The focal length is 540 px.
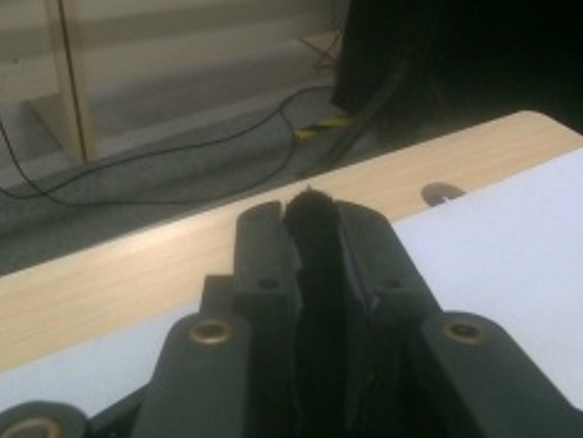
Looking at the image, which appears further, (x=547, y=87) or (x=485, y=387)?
(x=547, y=87)

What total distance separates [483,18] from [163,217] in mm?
991

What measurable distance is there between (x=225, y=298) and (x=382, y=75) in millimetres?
1598

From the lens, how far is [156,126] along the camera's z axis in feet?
5.657

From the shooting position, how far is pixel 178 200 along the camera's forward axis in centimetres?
146.8

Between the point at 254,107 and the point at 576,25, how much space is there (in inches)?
39.68

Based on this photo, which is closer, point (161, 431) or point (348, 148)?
point (161, 431)

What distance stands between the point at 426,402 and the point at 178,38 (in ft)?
5.124

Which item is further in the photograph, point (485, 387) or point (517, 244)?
point (517, 244)

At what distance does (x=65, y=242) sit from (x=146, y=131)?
1.753 feet

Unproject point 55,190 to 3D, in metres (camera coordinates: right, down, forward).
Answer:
(-0.653, -0.078, 1.431)

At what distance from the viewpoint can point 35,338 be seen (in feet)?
1.172

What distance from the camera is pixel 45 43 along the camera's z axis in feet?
4.133

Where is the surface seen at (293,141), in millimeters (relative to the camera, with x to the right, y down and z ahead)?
(5, -253, 1748)

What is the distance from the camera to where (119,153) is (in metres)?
1.594

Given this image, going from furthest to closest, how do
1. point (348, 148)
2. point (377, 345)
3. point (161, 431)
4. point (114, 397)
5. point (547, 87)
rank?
1. point (348, 148)
2. point (547, 87)
3. point (114, 397)
4. point (377, 345)
5. point (161, 431)

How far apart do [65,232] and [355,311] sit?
136.2cm

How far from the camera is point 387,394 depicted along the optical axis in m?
0.082

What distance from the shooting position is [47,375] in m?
0.316

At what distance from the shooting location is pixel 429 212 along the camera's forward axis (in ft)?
1.585

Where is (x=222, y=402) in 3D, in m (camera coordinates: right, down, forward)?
(-0.008, 0.020, 0.059)

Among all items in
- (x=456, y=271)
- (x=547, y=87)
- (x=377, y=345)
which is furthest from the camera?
(x=547, y=87)

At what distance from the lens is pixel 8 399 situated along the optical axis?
0.300 meters
